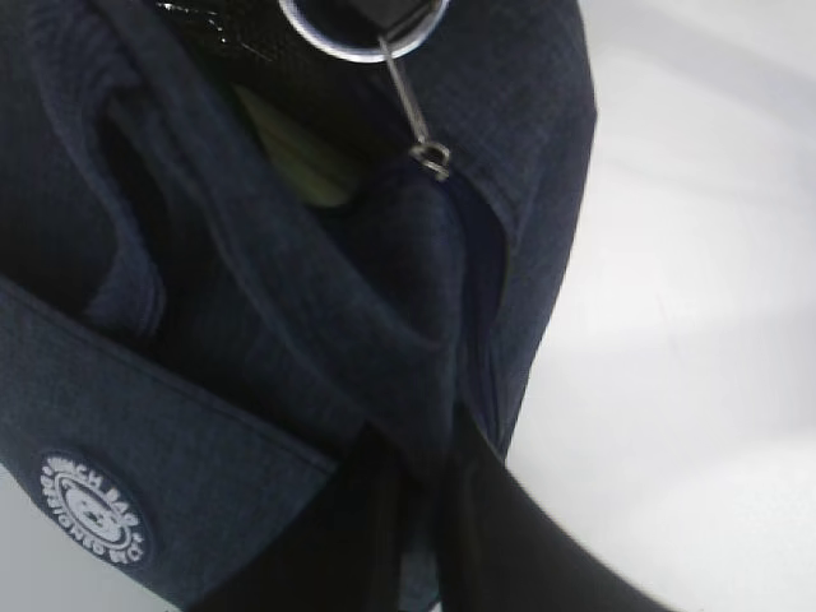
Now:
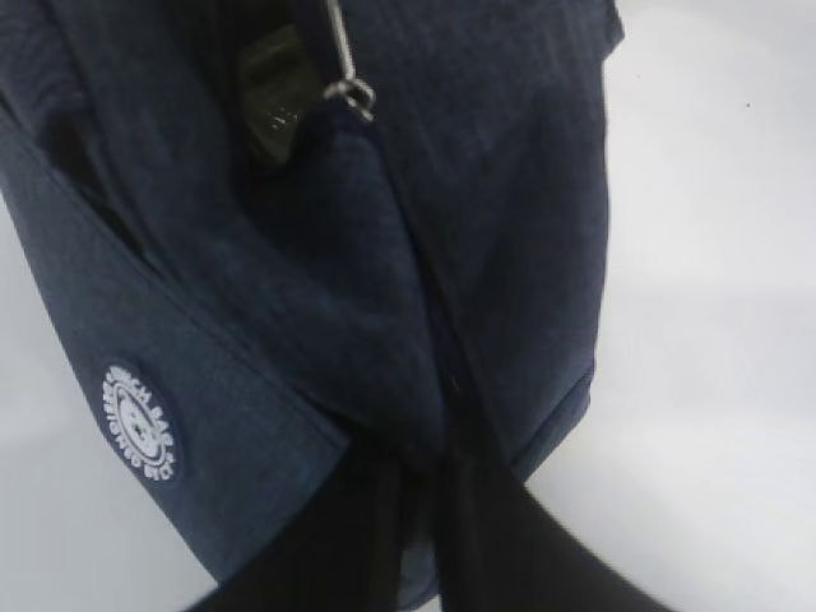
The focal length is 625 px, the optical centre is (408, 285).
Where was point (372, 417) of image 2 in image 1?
moved
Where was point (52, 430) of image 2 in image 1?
out of view
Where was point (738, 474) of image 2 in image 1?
[631, 497]
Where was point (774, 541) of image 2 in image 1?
[670, 556]
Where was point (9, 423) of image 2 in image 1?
out of view
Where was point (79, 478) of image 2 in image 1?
out of view
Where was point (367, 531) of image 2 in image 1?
on the gripper
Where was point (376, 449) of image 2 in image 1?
on the gripper
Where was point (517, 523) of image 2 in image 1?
on the gripper
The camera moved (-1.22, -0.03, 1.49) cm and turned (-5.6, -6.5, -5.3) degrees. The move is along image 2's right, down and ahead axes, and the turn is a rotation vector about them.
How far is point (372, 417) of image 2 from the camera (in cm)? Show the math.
Match in image 1: it moved, so can't triangulate
Depth by eye ≈ 10.4 cm
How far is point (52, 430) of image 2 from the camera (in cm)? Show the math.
Match in image 1: out of view, so can't triangulate
Depth by eye ≈ 24.2 cm
